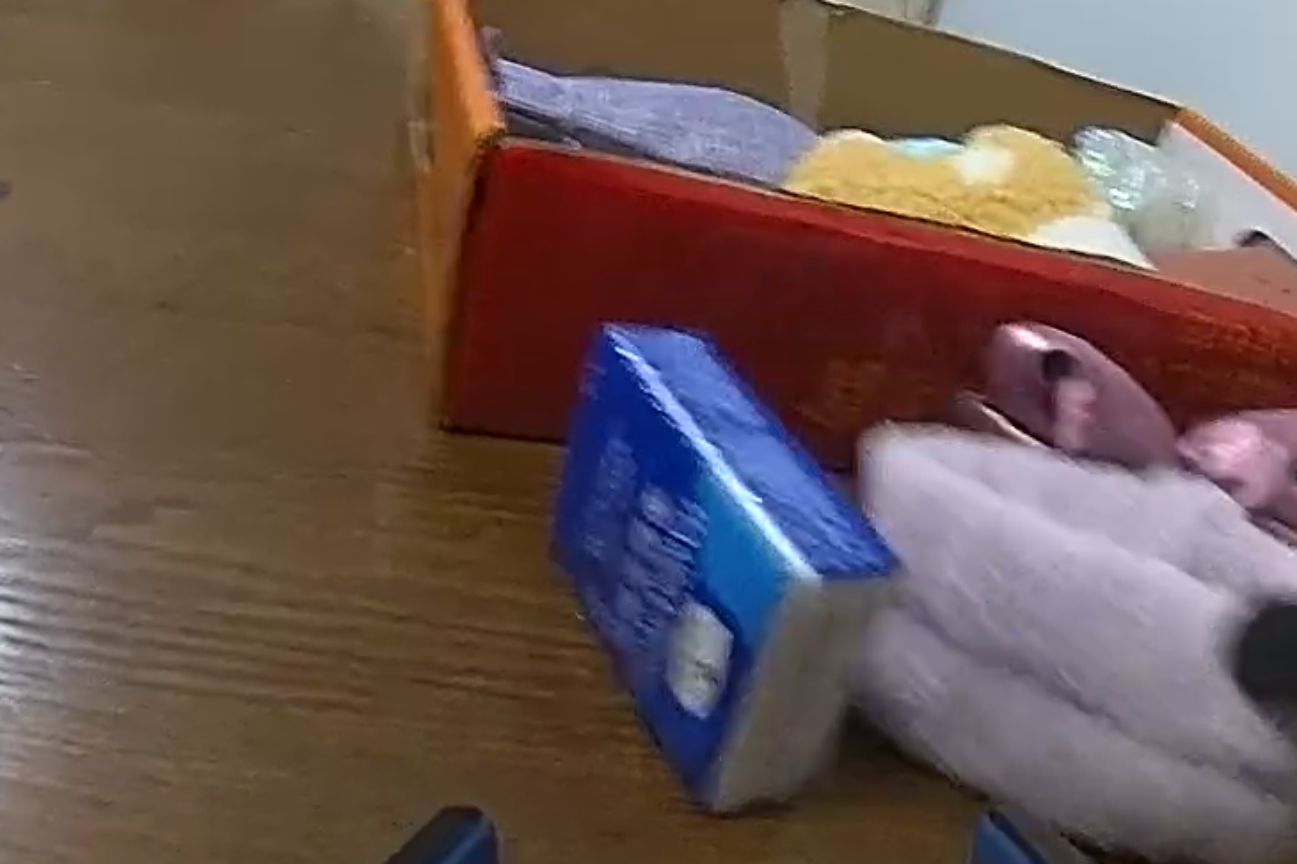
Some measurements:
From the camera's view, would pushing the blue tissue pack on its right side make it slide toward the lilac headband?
No.
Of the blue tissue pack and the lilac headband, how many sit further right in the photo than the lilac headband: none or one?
None.
